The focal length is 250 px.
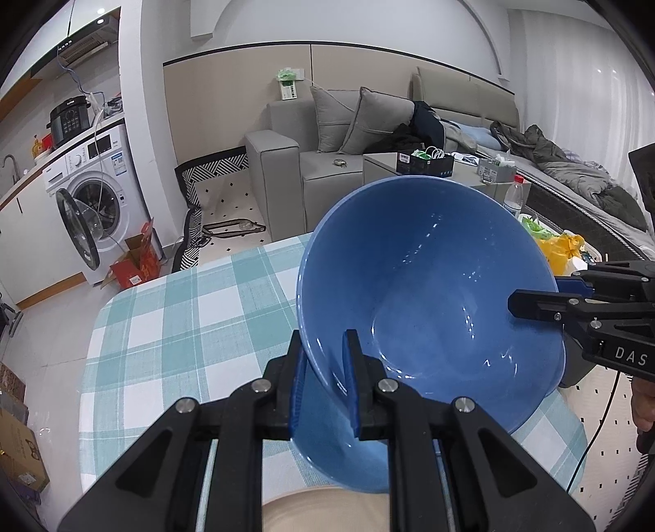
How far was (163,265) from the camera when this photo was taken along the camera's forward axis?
1229 millimetres

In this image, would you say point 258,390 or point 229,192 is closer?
point 258,390

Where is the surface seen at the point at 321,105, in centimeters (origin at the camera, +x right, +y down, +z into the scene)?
(-2.6, -105.0, 133.5)

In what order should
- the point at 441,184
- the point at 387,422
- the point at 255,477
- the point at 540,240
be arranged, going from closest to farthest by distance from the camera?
1. the point at 255,477
2. the point at 387,422
3. the point at 441,184
4. the point at 540,240

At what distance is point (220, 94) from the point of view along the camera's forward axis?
4.147 feet

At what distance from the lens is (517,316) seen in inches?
5.13

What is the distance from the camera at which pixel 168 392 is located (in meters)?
0.264

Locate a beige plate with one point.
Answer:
[323, 509]

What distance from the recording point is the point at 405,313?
0.182 m

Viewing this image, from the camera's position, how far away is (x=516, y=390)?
0.354 feet

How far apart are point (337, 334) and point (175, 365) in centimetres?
29.4

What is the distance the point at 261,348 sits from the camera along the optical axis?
33.0 cm

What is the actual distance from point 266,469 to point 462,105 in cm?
273.2

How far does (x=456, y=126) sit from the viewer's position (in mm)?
1333

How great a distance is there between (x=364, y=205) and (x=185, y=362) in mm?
324

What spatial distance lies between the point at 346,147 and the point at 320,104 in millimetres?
340

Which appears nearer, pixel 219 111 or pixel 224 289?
pixel 224 289

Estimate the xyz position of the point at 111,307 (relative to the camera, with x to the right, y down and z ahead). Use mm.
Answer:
(-454, 75, 384)
